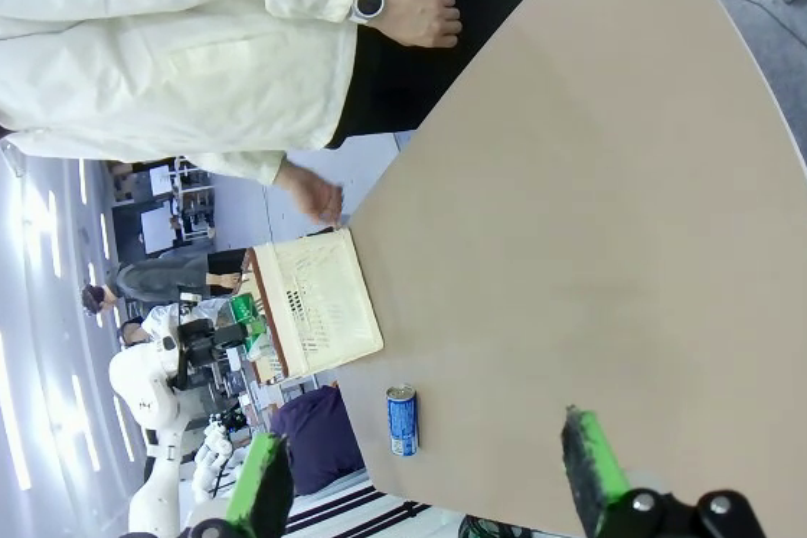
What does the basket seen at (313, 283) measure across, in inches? Roughly 7.6 in
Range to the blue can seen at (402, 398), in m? Roughly 0.907 m
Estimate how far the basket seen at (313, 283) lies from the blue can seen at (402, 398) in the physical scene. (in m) Roughly 0.279 m
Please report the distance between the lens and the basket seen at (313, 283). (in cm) Roughly 97.4 cm
